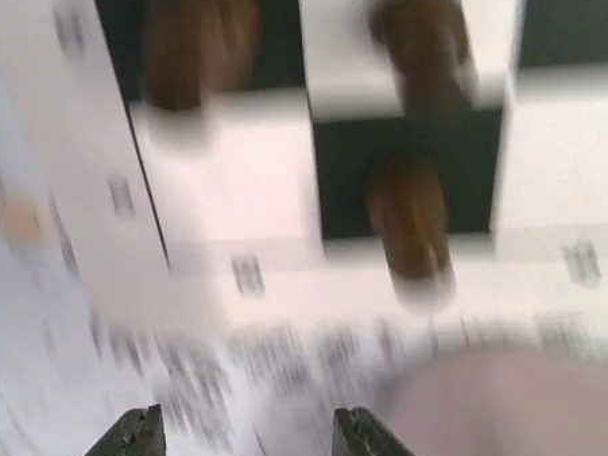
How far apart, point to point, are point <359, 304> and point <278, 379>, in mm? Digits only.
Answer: 37
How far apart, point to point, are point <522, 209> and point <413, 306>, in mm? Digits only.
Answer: 35
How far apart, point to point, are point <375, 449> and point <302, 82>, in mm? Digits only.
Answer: 67
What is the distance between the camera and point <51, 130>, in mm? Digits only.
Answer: 118
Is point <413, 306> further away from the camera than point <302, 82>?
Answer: Yes.
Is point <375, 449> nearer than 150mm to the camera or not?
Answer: Yes.
